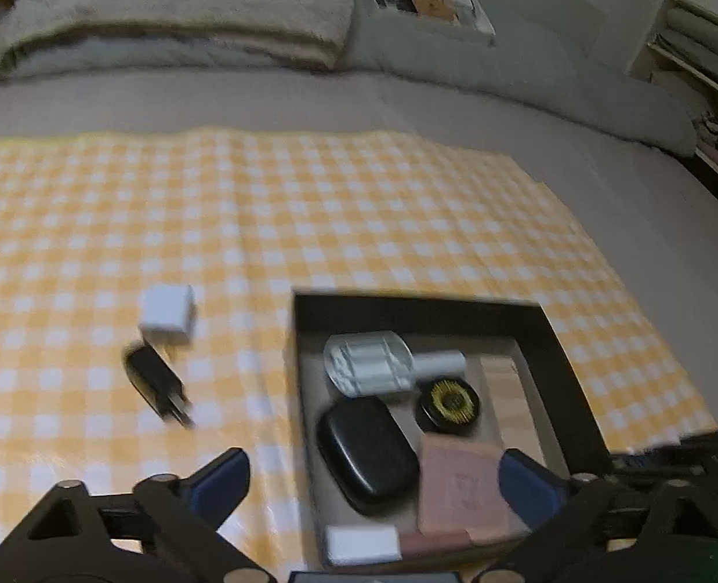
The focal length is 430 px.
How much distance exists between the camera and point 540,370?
0.32 m

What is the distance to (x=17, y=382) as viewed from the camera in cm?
23.7

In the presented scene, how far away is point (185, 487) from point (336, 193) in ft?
1.44

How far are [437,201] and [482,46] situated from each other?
0.69 metres

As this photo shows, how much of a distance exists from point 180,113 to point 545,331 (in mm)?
590

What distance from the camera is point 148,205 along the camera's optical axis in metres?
0.42

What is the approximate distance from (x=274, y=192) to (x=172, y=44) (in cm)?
50.2

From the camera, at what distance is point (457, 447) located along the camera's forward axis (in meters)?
0.28

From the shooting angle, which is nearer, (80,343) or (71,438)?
(71,438)

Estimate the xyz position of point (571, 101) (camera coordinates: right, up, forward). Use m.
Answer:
(0.584, 0.558, 1.034)

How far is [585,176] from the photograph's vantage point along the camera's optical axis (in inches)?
30.77

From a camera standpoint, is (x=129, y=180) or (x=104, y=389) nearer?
(x=104, y=389)

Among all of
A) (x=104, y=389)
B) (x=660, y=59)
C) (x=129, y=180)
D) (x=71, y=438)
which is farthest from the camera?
(x=660, y=59)

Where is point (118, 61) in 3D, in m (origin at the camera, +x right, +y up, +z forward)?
(-0.462, 0.464, 0.660)

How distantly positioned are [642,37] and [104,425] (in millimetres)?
1961

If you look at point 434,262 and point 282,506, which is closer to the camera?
point 282,506

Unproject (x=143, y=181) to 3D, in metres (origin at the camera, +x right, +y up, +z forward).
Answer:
(-0.247, 0.134, 0.447)

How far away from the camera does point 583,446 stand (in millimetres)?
260

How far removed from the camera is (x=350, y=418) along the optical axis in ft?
0.86

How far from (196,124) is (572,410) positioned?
59.1 centimetres

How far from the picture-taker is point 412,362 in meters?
0.31

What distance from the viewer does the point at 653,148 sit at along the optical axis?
1167mm

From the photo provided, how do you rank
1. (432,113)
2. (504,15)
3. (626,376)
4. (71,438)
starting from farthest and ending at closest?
(504,15) → (432,113) → (626,376) → (71,438)
